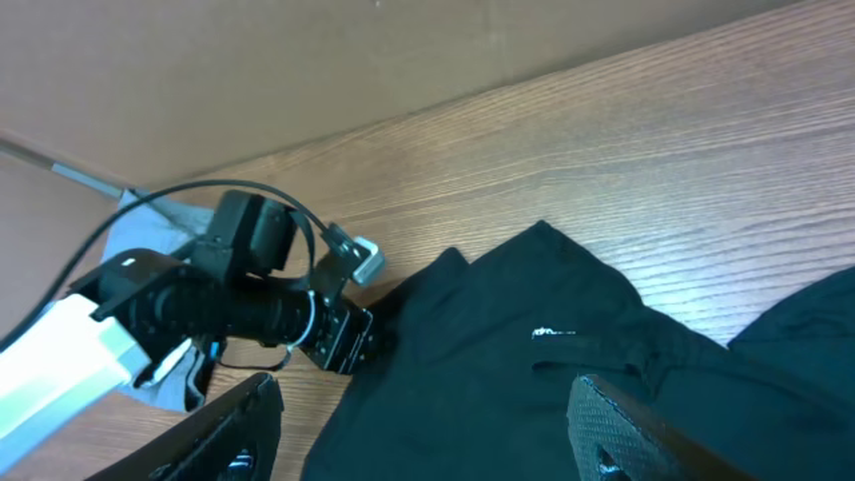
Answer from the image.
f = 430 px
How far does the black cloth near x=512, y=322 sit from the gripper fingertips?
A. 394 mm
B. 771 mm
A. 394 mm
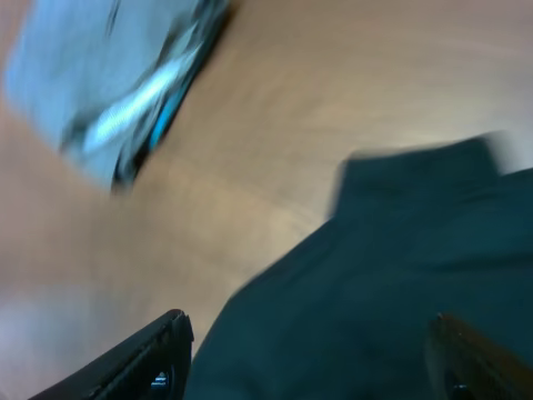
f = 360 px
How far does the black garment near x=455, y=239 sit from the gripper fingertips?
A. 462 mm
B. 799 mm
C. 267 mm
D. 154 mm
C. 267 mm
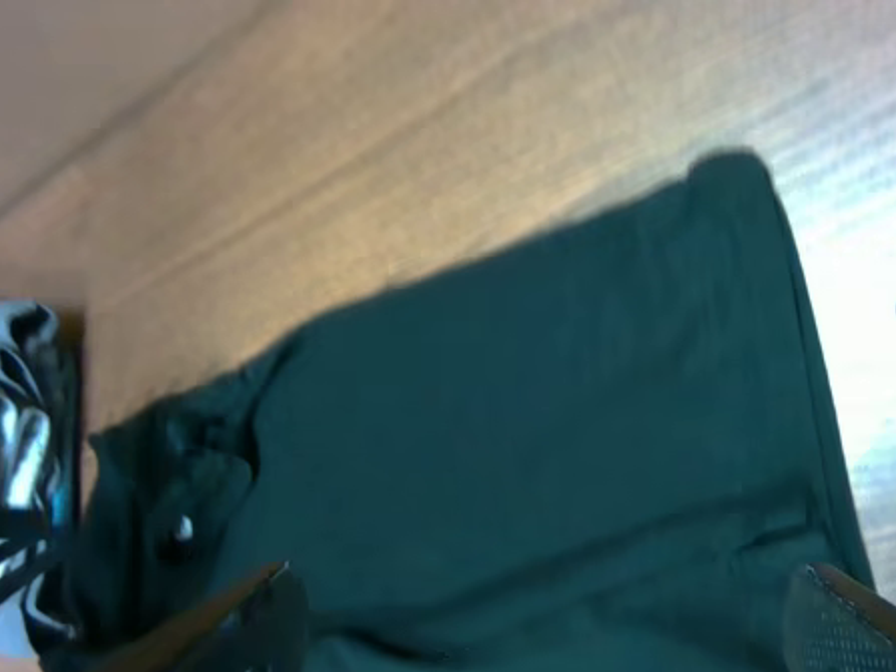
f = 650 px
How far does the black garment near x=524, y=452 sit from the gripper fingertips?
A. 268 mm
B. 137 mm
A. 268 mm
